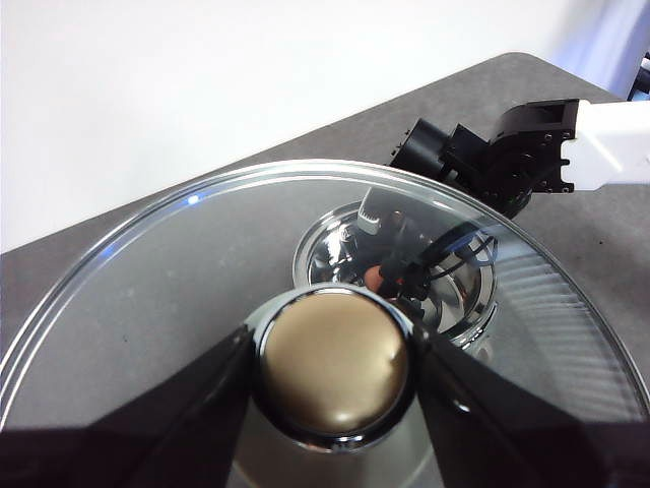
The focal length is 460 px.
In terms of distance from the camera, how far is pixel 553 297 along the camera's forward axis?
21.9 centimetres

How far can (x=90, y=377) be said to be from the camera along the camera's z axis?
0.600 meters

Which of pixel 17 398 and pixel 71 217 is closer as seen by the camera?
pixel 17 398

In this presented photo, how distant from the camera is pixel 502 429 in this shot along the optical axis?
0.255 feet

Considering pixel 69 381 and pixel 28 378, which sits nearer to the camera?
pixel 28 378

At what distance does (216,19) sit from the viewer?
730mm

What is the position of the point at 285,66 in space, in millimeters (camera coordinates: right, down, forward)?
(-85, -327, 849)

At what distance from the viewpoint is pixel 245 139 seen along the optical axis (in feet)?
2.956

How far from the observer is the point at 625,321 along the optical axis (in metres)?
0.620

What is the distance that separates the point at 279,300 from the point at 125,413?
1.90 inches

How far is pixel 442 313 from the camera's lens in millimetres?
582

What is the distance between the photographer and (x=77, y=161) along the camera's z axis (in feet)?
2.467

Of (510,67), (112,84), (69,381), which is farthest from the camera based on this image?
(510,67)

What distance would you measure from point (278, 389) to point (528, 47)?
51.26 inches

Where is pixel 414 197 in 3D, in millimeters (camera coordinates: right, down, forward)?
(46, -26, 256)

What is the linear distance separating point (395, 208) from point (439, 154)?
17.9 centimetres

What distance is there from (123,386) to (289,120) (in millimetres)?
575
